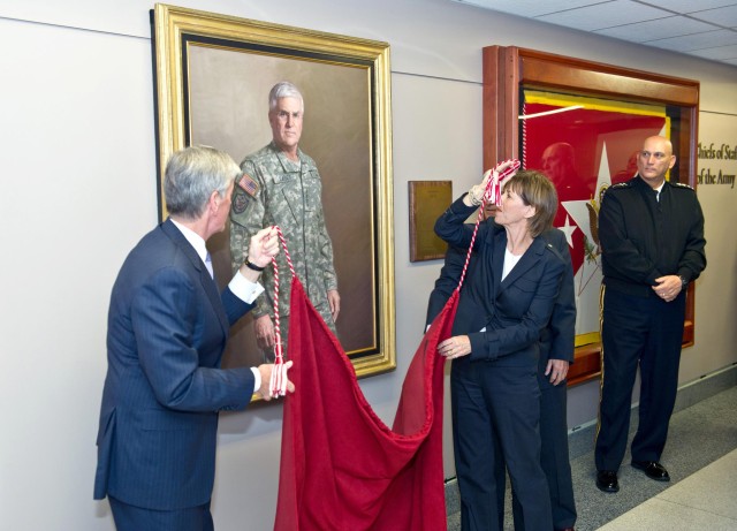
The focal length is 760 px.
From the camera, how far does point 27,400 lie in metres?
2.31

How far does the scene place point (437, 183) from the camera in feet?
11.7

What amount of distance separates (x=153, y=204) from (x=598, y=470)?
284 centimetres

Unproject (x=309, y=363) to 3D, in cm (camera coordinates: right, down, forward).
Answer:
(-19, 31, 241)

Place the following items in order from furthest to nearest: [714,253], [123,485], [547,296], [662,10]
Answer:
1. [714,253]
2. [662,10]
3. [547,296]
4. [123,485]

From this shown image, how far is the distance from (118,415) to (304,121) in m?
1.43

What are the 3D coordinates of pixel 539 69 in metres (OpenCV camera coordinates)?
(0.88, -1.01, 3.90)

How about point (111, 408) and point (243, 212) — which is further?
point (243, 212)

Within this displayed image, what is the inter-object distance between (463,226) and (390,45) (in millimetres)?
887

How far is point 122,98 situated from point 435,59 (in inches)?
63.0

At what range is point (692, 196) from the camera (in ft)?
14.0

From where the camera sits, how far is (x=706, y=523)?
11.8ft

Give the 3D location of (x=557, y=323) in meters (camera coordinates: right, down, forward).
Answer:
(0.81, 0.25, 3.24)

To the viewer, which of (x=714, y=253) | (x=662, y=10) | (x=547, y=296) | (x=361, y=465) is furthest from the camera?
(x=714, y=253)

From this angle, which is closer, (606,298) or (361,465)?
(361,465)

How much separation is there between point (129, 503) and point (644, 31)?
12.6 feet

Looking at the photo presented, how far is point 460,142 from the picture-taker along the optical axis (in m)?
3.71

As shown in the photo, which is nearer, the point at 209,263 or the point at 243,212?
the point at 209,263

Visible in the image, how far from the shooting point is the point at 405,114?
135 inches

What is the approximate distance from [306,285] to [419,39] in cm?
128

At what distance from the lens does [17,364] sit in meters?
2.28

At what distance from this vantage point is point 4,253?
2230 mm

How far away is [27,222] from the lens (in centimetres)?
228
